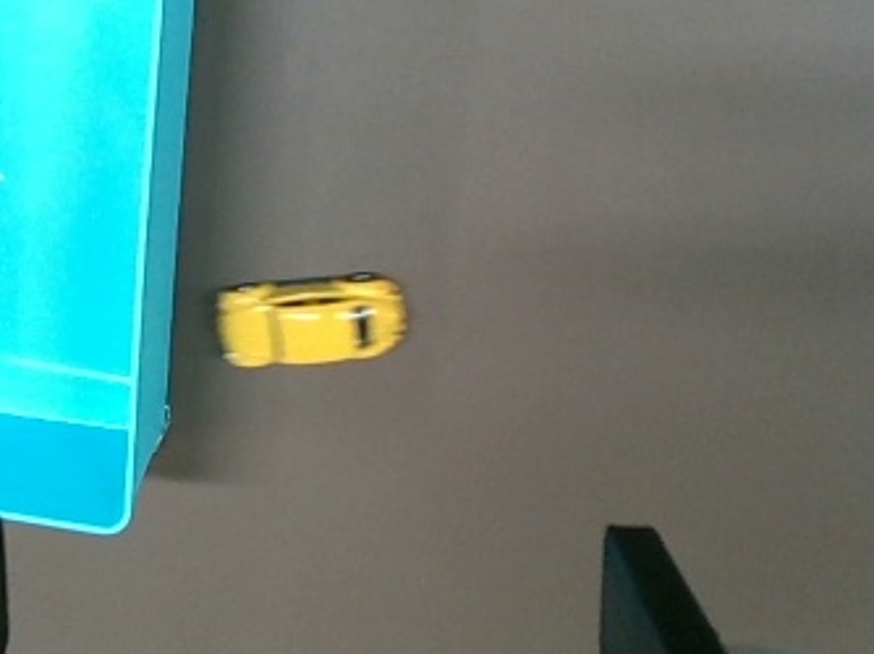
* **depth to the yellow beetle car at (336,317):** 58.7 cm.
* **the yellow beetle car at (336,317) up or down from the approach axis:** Down.
